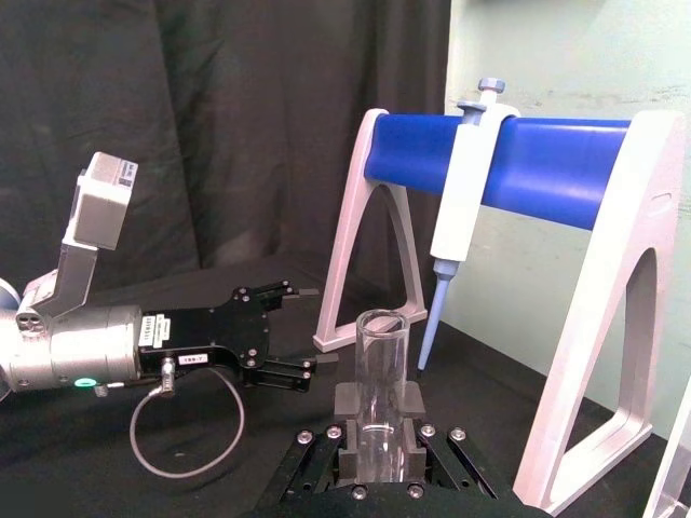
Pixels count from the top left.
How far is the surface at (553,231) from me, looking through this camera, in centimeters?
~73.3 cm
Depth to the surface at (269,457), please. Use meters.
~0.365 m
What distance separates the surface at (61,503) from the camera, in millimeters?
~323 mm
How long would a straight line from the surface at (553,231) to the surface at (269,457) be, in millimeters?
~604 mm
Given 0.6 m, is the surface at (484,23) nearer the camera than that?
no
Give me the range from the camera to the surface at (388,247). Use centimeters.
~93.2 cm
